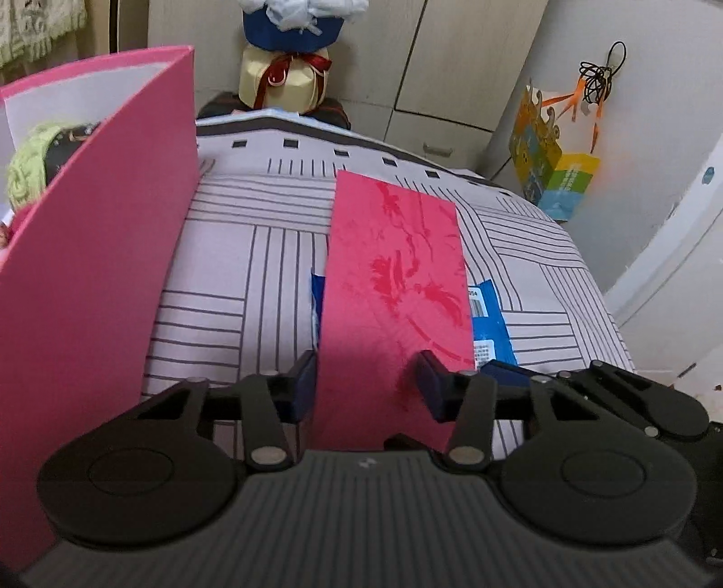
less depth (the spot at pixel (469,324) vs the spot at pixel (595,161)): the spot at pixel (469,324)
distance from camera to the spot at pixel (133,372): 13 cm
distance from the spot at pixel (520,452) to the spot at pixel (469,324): 13 cm
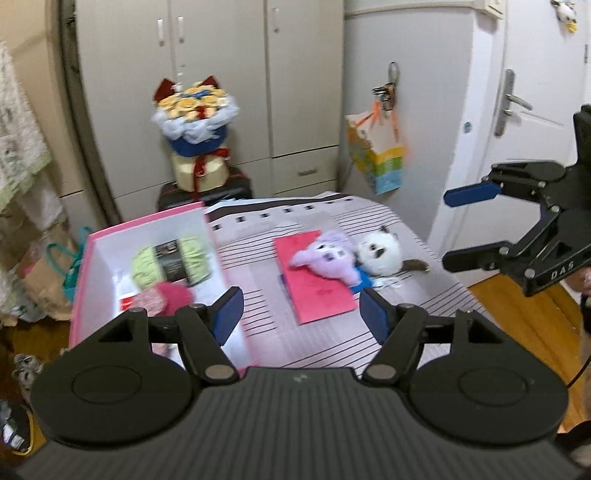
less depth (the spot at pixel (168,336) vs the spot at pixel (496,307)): the spot at pixel (168,336)
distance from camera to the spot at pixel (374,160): 84 cm
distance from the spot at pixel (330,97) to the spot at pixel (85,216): 126 cm
